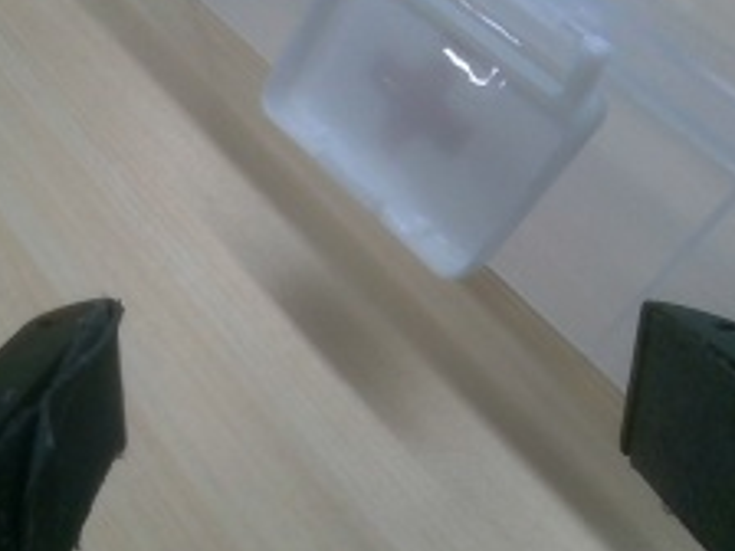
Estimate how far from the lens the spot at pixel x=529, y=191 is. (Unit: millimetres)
146
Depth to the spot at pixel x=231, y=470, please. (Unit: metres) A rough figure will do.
0.18
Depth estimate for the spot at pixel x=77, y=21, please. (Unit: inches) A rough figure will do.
10
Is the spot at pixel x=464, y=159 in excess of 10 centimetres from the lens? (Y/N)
Y
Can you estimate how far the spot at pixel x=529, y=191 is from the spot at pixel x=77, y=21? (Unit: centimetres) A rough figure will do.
19
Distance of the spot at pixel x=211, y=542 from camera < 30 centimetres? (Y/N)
Y
